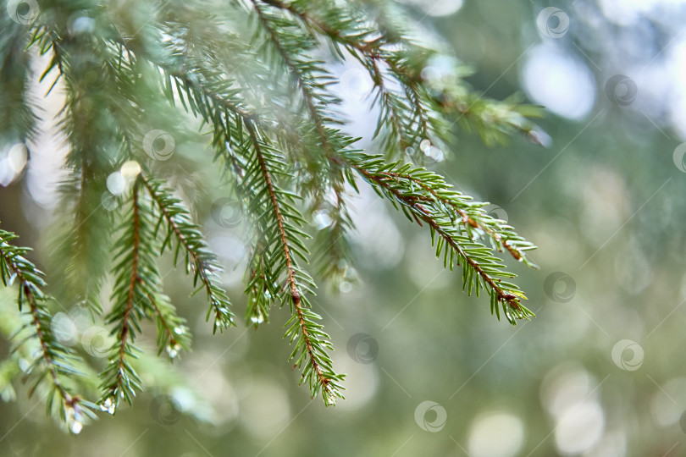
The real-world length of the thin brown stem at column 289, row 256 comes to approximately 0.12 m.
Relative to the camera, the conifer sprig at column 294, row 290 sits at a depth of 0.26 m.
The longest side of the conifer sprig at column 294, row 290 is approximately 0.13 m.
